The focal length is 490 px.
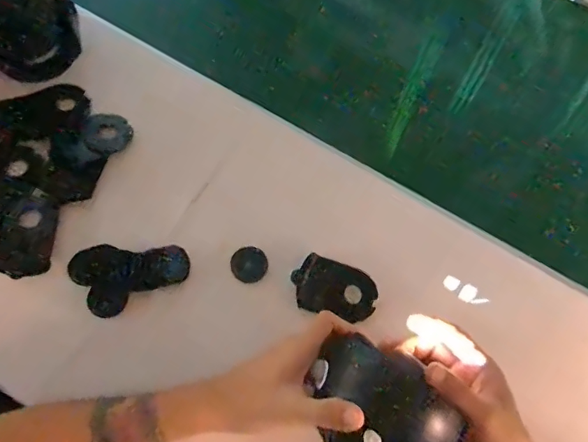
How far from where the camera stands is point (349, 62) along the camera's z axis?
2.992 ft

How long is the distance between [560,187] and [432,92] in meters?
0.293

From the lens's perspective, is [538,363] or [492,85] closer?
[538,363]

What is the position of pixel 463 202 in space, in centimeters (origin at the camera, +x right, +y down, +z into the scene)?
(33.2, -3.6, 95.6)

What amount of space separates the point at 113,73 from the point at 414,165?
602 mm

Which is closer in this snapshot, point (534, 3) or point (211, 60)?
point (534, 3)

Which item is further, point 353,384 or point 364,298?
point 364,298

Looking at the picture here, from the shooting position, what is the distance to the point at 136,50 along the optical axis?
0.575 metres

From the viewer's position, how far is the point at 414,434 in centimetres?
37.5

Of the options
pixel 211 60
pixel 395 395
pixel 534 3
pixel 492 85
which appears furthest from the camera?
pixel 211 60

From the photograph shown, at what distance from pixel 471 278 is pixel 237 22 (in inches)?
24.70

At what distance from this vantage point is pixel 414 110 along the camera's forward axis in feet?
3.054

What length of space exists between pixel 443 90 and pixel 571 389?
0.554 metres

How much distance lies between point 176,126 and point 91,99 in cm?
10.7

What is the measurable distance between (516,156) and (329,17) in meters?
0.421

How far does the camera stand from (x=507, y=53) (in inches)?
32.47

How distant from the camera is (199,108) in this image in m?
0.560

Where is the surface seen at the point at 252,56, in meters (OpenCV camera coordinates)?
(-0.079, -0.316, 0.937)

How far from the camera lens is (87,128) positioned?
56.3 cm

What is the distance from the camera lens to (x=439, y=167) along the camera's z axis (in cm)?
95.2

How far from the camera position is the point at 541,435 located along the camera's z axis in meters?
0.535

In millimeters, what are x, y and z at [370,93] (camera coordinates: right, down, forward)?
(148, -245, 938)

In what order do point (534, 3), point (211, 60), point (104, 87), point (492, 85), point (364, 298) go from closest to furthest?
1. point (364, 298)
2. point (104, 87)
3. point (534, 3)
4. point (492, 85)
5. point (211, 60)
